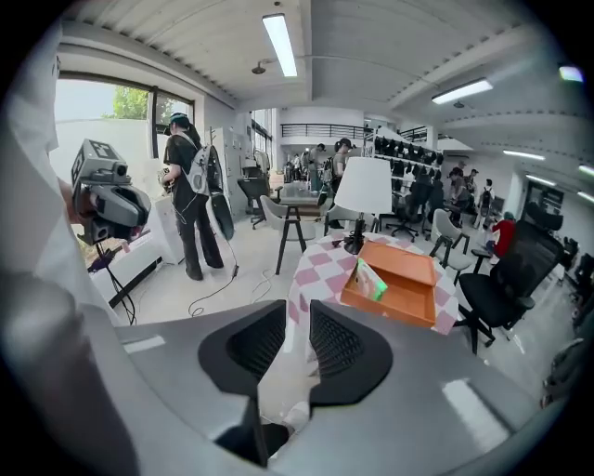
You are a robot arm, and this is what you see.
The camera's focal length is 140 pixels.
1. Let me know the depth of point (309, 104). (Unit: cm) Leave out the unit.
266.2
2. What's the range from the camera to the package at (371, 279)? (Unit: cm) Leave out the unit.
32.8
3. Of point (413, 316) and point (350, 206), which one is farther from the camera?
point (350, 206)
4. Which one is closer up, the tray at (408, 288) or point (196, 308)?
tray at (408, 288)
